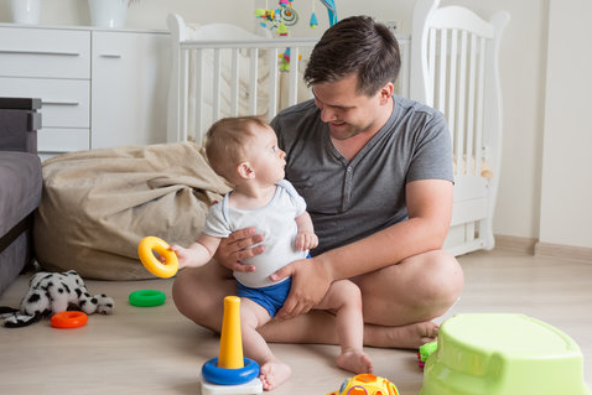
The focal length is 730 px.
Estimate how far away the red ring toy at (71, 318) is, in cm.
165.6
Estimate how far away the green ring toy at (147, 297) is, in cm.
185.7
